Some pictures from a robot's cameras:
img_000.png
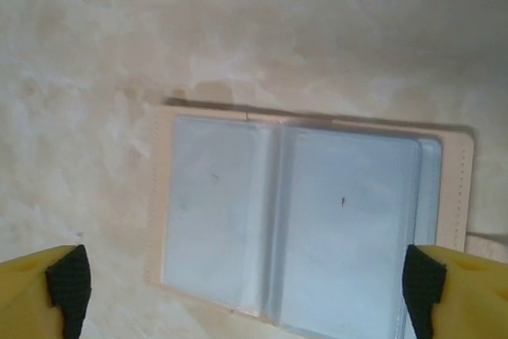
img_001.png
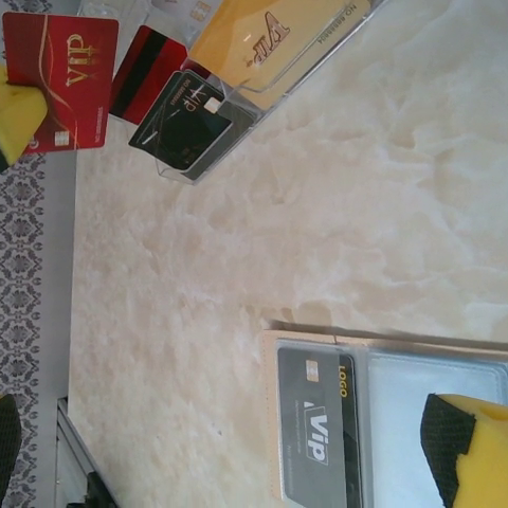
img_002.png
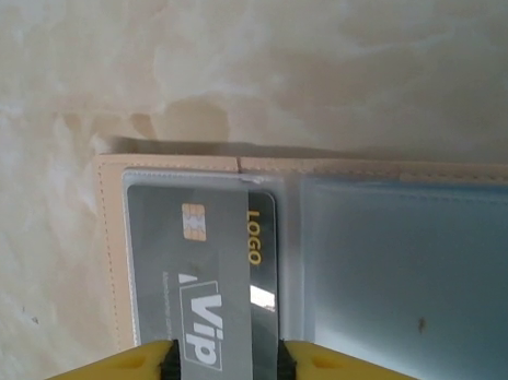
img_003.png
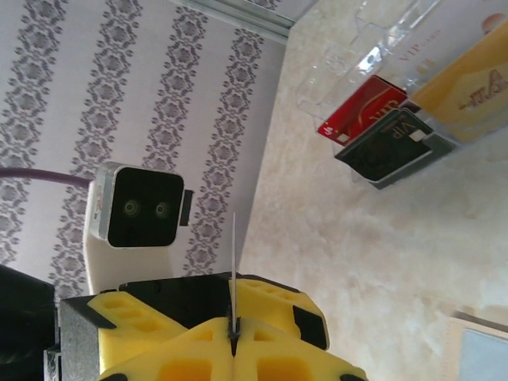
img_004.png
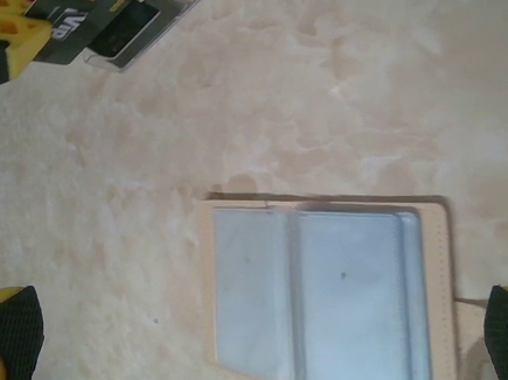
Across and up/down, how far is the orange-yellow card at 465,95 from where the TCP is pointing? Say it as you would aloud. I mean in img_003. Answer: right: one hundred sixty-six millimetres, up: forty-two millimetres
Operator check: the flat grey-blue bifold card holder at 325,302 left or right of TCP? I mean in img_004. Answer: right
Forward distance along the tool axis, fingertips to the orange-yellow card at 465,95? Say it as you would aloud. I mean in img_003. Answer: one hundred eighty-one millimetres
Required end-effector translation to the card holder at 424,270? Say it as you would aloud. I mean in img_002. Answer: right: forty-four millimetres, up: fifteen millimetres, forward: twelve millimetres
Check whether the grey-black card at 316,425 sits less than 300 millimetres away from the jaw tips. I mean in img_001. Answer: yes
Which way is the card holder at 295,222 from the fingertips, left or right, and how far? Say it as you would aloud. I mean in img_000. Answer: right: twenty-four millimetres
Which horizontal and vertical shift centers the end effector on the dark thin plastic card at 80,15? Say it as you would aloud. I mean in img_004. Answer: left: one hundred sixteen millimetres, up: fifteen millimetres
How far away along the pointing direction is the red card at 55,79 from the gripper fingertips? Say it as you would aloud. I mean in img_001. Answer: one hundred sixty-nine millimetres
